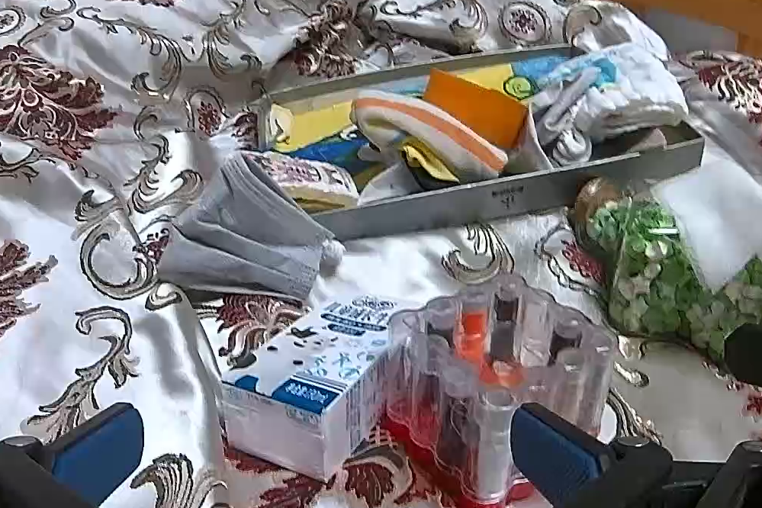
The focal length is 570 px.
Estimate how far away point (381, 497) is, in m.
0.212
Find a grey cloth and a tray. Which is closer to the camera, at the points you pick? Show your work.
Grey cloth: pixel (243, 242), depth ≈ 31.7 cm
Tray: pixel (512, 198), depth ≈ 39.6 cm
Compare the depths: 31.7 < 39.6
Closer to the camera: grey cloth
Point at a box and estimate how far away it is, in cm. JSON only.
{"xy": [297, 394], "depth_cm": 23.1}
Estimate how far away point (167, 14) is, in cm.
62.0
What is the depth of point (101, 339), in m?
0.287
